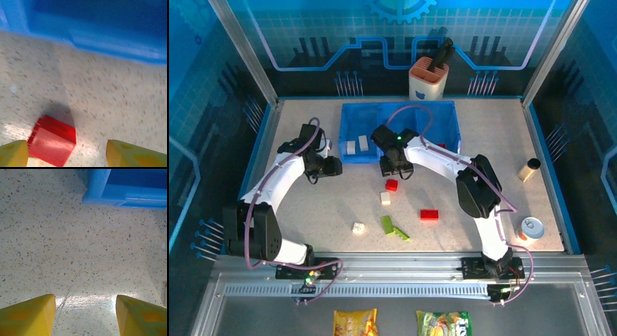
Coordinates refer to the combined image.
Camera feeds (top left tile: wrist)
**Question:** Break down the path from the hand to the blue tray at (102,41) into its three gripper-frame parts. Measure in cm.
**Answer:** right 2.4 centimeters, up 5.8 centimeters, forward 3.9 centimeters

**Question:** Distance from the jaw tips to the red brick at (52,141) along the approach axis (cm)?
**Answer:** about 3.5 centimeters

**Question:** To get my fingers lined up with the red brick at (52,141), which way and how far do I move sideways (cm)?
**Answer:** left 1.2 centimeters

